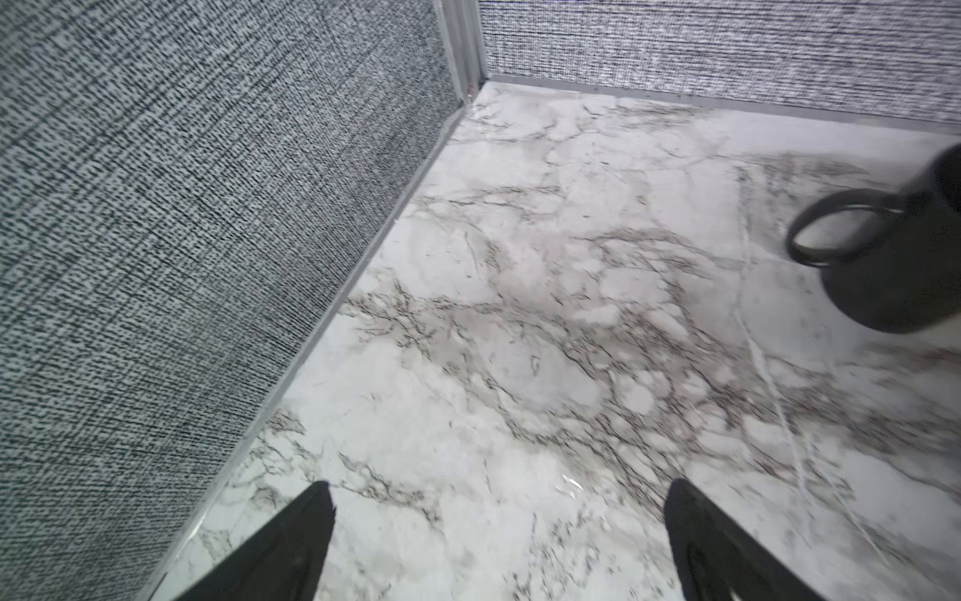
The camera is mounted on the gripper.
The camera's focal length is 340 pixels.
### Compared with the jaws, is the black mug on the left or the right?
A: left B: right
B

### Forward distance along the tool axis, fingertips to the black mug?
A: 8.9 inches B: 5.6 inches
B

